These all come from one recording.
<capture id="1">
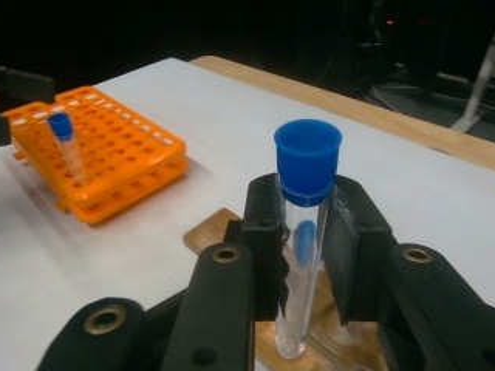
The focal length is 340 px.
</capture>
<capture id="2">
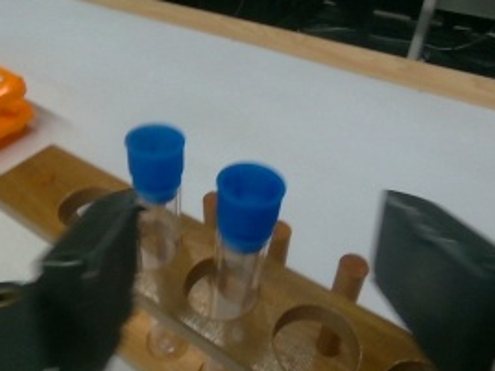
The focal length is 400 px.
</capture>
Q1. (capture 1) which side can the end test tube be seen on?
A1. left

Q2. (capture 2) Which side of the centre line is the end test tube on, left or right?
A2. left

